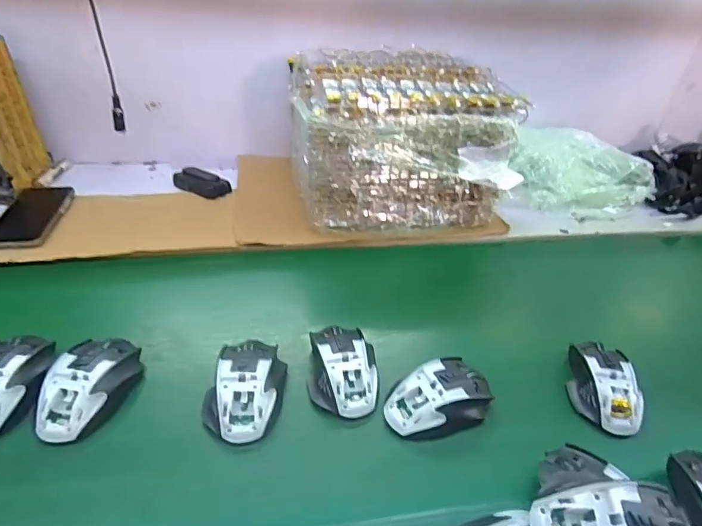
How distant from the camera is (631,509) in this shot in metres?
0.326

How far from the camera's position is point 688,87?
1009 mm

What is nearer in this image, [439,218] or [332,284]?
[439,218]

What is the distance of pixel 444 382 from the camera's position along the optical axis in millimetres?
465

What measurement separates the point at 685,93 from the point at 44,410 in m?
1.289

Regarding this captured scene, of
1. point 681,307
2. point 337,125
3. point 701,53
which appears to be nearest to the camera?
point 337,125

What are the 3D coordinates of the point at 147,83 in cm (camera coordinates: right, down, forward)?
(-35.0, -31.0, 81.6)

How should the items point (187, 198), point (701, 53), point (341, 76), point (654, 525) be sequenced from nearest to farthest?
point (654, 525), point (341, 76), point (187, 198), point (701, 53)

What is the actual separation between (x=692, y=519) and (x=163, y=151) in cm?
92.1

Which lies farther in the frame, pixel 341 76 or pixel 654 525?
pixel 341 76

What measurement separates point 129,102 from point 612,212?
89.5cm

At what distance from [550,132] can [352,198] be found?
470 millimetres

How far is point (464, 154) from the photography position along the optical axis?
0.668 meters

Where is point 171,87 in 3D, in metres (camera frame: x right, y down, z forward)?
(-0.314, -0.309, 0.827)

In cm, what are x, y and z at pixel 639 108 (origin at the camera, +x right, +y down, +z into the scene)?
(66.7, -35.6, 105.2)

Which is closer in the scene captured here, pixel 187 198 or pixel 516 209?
pixel 187 198

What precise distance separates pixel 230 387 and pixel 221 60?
60.0cm

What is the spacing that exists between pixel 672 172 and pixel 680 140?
0.209 metres

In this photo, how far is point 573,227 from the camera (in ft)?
2.684

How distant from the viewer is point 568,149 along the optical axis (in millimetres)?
870

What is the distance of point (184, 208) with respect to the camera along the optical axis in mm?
757

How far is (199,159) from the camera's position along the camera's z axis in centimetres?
89.6

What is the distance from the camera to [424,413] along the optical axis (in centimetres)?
45.5
